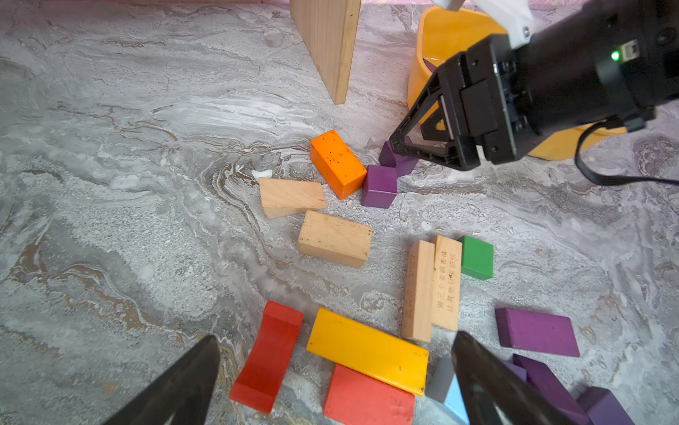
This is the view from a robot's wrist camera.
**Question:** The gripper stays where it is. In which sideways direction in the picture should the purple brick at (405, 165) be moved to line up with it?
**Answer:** left

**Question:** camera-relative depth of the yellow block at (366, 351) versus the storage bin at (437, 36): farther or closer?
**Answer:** closer

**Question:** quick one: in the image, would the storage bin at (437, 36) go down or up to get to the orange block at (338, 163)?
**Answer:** down

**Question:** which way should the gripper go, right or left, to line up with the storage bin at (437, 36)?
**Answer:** right

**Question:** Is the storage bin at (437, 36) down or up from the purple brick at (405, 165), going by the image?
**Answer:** up

